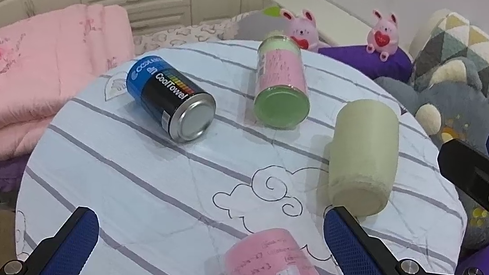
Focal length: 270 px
[request] Which way, left or right, would the blue can @ x=171, y=105 travel in the picture if someone kicked it straight away from the green-and-pink can @ x=280, y=89?
A: left
B: right
[reply] A
[request] Would 'it's to the right of the blue can @ x=171, y=105' be a correct hint for locating the green-and-pink can @ x=280, y=89 in this photo?
A: yes
B: no
[reply] A
